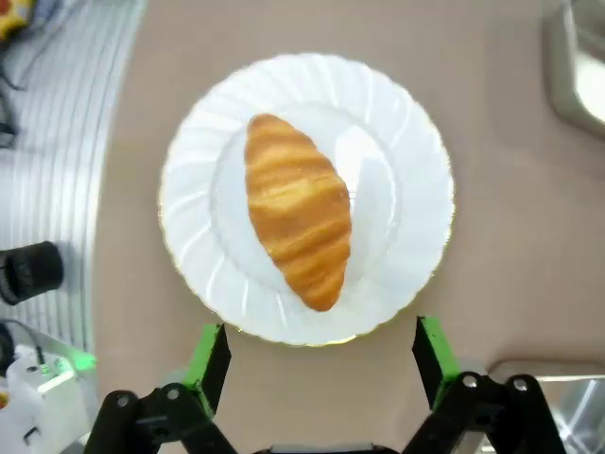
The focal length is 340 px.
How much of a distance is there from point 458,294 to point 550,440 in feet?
0.673

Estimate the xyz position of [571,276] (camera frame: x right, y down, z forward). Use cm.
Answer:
(24.7, 3.9, 24.3)

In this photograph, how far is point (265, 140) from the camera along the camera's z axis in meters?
0.224

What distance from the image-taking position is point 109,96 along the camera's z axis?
0.418 metres

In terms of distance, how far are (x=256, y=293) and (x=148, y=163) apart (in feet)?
0.473

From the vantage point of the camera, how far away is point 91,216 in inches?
17.14

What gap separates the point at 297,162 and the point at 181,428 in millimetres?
175

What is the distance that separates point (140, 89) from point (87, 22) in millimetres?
333

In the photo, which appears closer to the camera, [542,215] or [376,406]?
[542,215]

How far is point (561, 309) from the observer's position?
24.7 cm

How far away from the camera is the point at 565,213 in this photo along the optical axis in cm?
23.8

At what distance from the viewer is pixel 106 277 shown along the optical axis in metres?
0.284

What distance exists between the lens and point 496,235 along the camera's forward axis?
24.7 cm

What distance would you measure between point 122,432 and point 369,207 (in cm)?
21.4

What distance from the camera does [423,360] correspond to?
118 millimetres

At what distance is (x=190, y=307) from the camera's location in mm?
278

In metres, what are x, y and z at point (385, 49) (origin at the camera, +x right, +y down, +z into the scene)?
(0.066, -0.147, 0.239)

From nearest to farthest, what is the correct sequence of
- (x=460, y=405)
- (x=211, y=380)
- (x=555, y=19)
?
(x=460, y=405), (x=211, y=380), (x=555, y=19)

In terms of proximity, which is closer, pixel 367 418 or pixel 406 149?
pixel 406 149

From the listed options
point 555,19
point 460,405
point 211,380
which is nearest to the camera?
point 460,405

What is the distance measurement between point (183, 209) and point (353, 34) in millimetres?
195

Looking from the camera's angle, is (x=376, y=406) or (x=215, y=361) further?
(x=376, y=406)

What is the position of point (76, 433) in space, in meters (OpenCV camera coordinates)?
(-0.371, 0.326, 0.400)
